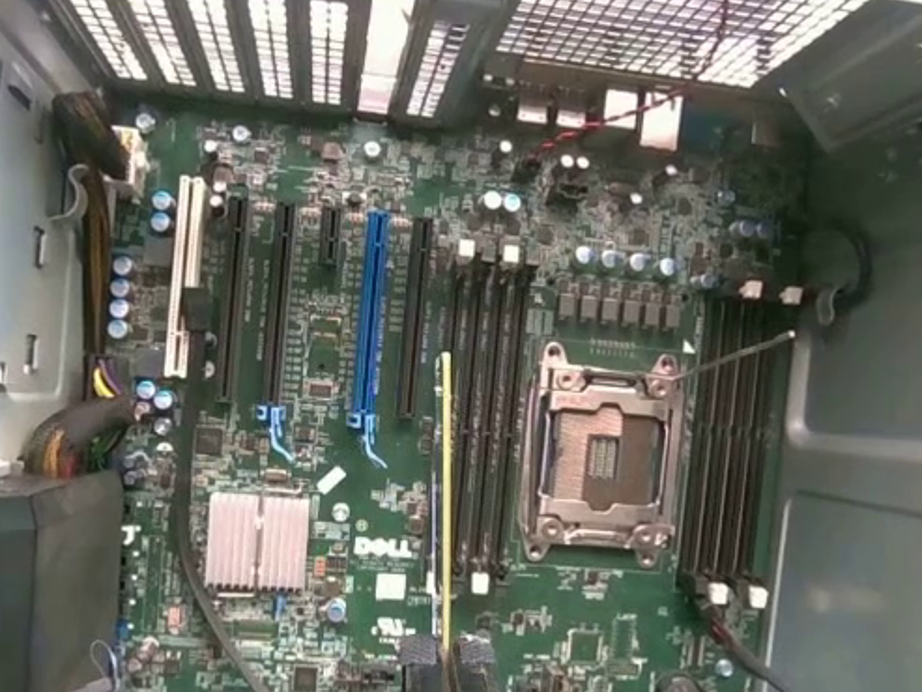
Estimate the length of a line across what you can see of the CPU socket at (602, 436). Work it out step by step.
True span ≈ 8.4 cm
Edges: (595, 545), (607, 368)
Apparent span = √((607 - 595)² + (545 - 368)²) = 177 px
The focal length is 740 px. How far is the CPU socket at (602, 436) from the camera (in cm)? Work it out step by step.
Depth = focal length · true span / apparent span = 740 · 8.4 / 177 = 35.1 cm
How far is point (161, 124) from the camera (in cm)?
32.1
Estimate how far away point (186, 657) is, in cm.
33.4
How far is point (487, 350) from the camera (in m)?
0.340
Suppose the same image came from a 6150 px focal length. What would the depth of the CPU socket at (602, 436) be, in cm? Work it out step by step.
Depth = focal length · true span / apparent span = 6150 · 8.4 / 177 = 291.9 cm
